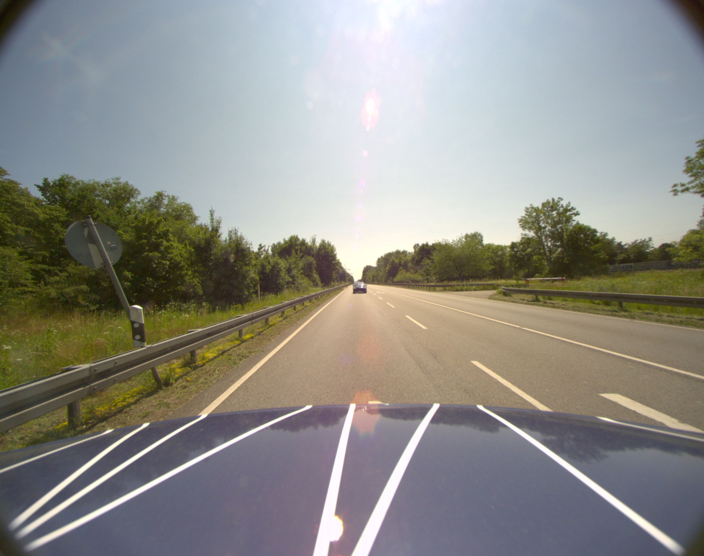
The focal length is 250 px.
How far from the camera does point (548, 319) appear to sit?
9.42 metres

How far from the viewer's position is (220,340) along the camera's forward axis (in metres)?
5.08

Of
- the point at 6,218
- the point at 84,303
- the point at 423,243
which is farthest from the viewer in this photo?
the point at 423,243

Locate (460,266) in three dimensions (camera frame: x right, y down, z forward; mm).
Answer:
(18220, -2476, 42009)

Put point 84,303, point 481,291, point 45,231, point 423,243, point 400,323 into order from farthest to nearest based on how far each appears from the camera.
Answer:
point 423,243, point 481,291, point 45,231, point 84,303, point 400,323

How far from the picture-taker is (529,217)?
133 feet

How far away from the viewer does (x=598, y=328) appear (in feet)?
24.5

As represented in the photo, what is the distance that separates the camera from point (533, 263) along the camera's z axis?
48.8 metres

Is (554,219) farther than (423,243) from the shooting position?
No

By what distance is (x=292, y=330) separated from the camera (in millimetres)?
8548

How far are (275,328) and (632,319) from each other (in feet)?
39.6

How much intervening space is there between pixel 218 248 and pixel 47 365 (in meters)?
11.8

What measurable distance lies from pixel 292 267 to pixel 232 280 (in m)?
11.0

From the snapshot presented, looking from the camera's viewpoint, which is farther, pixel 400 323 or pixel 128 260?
pixel 128 260

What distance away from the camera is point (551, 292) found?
1447cm

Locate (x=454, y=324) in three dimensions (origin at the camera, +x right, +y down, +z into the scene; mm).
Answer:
(3681, 1577, 8980)

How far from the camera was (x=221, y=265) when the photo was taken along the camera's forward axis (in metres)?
15.6

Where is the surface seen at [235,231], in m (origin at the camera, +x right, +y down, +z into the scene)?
(-8.30, -3.42, 17.38)

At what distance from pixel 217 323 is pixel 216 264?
6113 mm

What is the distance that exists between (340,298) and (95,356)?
17.9 m

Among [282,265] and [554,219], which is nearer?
[282,265]

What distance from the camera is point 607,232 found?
47.8 meters

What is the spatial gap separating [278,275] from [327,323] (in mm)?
14367
